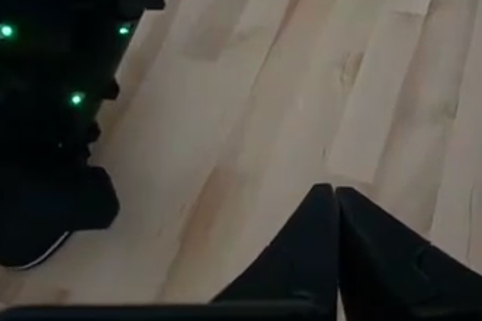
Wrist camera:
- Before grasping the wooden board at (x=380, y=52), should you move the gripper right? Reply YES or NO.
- YES.
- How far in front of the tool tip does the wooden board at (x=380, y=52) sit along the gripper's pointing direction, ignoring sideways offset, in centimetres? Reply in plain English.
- In the pointing direction, the distance still to close between the jaws and the wooden board at (x=380, y=52) is 35.8 cm.
